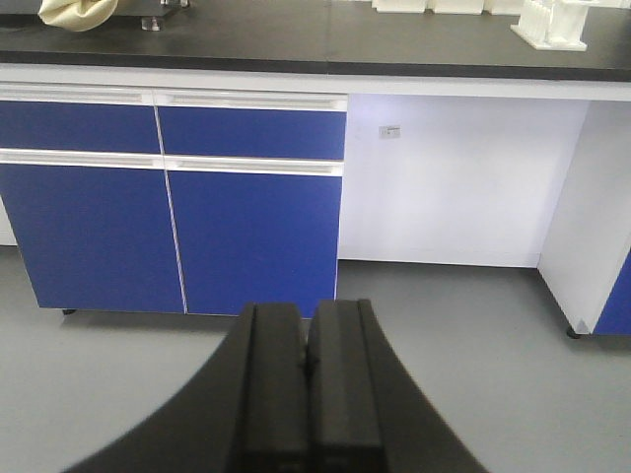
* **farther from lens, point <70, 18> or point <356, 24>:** point <356, 24>
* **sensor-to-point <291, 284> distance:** 121.0 centimeters
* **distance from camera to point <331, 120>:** 98.9 centimeters
